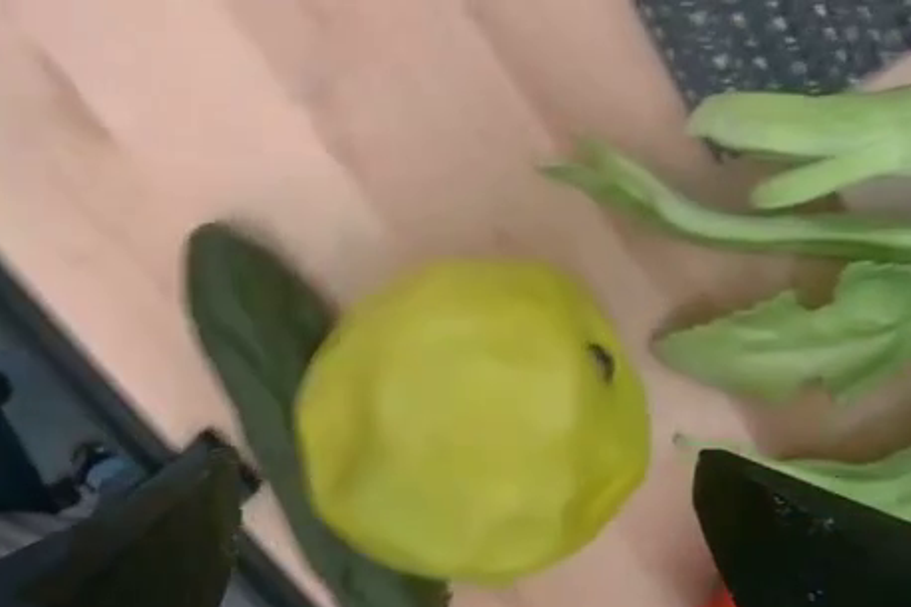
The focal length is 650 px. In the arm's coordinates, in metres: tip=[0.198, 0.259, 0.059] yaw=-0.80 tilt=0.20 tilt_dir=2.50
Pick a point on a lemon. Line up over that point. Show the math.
Lemon: at (472, 408)
Where the gripper would land: (487, 439)
Error right in the picture ≈ -0.003 m
Error up in the picture ≈ 0.006 m
Picture right, in the arm's axes = (cos(yaw), sin(yaw)) = (cos(-0.80), sin(-0.80)) = (0.697, -0.717)
Picture up, in the arm's axes = (-sin(yaw), cos(yaw)) = (0.717, 0.697)
Move = error right × picture right + error up × picture up = -0.003 × (0.697, -0.717) + 0.006 × (0.717, 0.697) = (0.002, 0.006) m
Target = tip + move = (0.198, 0.259) + (0.002, 0.006) = (0.200, 0.265) m
Distance to move = √(0.002² + 0.006²) = 0.006 m
Lined up before moving (within 0.02 m)? 0.006 < 0.02, so yes
